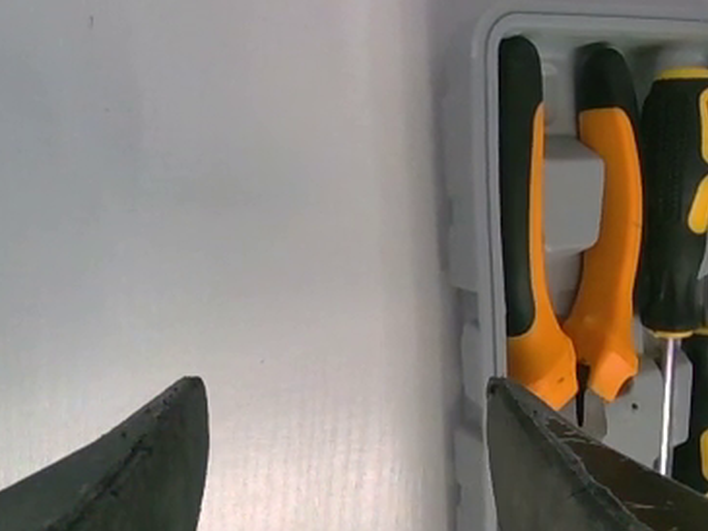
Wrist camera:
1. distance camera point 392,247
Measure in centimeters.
The camera is 22.5 centimeters from point 392,247.
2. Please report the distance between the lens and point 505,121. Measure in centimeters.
About 21.6 centimeters from the camera.
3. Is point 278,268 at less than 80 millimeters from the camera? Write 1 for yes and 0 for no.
0
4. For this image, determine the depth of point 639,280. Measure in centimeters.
24.9 centimeters from the camera.
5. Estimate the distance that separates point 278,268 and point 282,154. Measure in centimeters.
Approximately 3.1 centimeters.
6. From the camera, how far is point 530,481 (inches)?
Looks like 4.4 inches.
